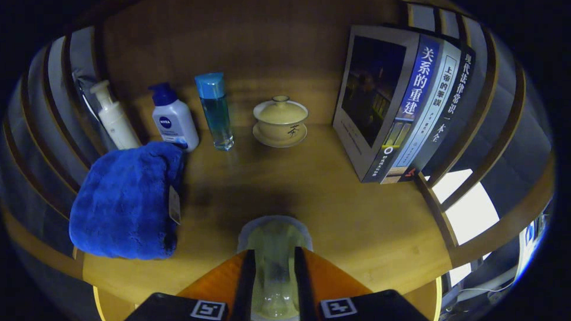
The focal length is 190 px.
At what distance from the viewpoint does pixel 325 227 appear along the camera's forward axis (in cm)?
21.3

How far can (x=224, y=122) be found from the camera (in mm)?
281

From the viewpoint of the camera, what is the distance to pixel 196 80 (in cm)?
21.3

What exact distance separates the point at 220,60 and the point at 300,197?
0.888ft

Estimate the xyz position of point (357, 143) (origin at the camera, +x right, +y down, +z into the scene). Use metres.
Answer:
(0.110, -0.032, 0.281)

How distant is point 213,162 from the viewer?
29.1 cm

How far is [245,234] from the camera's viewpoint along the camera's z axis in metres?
0.18

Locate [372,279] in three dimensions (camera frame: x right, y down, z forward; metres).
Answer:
(0.101, 0.148, 0.159)

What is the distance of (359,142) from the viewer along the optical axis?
0.900 ft

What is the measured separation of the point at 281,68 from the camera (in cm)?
28.6

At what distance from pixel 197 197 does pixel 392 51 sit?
32.3 cm

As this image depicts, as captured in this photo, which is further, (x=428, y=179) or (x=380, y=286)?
(x=428, y=179)

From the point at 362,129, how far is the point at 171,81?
1.058ft

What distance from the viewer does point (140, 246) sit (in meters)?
0.13

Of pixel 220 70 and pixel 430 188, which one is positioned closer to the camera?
pixel 430 188

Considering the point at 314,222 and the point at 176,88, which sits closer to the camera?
the point at 314,222

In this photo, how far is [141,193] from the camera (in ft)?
0.53

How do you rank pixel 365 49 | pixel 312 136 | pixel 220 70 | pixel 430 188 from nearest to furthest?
1. pixel 365 49
2. pixel 430 188
3. pixel 220 70
4. pixel 312 136

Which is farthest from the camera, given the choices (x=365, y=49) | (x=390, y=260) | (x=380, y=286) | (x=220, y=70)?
(x=220, y=70)

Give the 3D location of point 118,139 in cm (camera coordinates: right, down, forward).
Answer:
(-28.0, -5.0, 23.3)

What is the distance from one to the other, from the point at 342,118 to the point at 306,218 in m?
0.21

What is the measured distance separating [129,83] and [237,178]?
29.6cm

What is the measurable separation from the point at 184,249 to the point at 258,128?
23.5 cm
